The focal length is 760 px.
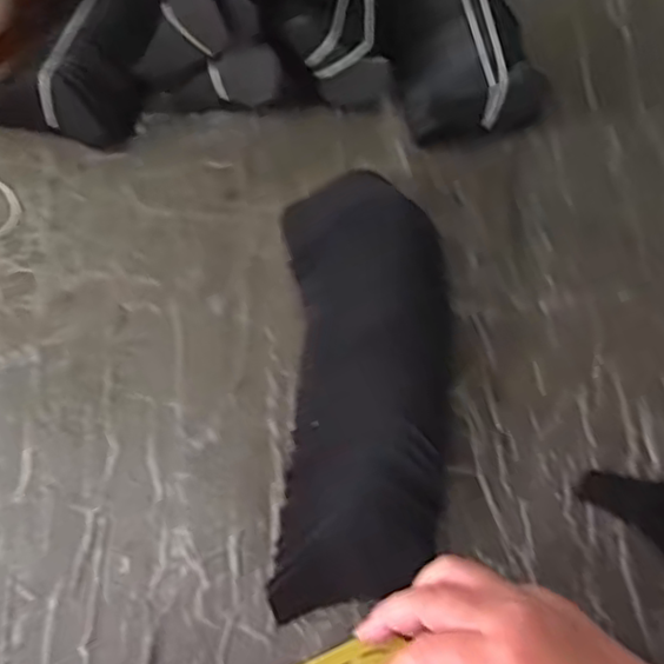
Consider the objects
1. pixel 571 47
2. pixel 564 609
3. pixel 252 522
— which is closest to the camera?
pixel 564 609

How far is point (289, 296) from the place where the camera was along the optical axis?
50.1 cm

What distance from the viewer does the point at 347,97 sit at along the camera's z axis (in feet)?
1.915

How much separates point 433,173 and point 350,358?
7.23 inches

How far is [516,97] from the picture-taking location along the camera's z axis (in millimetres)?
541

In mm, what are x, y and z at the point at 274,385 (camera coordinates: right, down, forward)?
(-36, 34, 468)

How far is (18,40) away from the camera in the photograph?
0.585 metres

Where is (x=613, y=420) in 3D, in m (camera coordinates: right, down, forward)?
(0.173, 0.055, 0.480)

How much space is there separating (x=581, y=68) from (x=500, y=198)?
159 mm

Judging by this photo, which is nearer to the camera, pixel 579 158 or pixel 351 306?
pixel 351 306

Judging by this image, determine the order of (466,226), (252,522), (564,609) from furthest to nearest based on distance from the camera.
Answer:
1. (466,226)
2. (252,522)
3. (564,609)

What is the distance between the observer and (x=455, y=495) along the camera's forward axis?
44.4cm

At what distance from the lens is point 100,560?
408 millimetres

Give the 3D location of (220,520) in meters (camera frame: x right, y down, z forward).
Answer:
(-0.064, 0.108, 0.425)

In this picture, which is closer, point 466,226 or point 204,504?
point 204,504

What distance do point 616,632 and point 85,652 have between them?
285 millimetres

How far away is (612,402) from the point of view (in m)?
0.486

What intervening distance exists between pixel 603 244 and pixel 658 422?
0.131 m

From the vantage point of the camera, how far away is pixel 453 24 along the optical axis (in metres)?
0.567

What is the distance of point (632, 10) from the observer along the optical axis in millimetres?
665

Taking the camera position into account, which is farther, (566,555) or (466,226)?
(466,226)

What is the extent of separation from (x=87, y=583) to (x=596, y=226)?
40.8cm

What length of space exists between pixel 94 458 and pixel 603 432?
30.8 cm
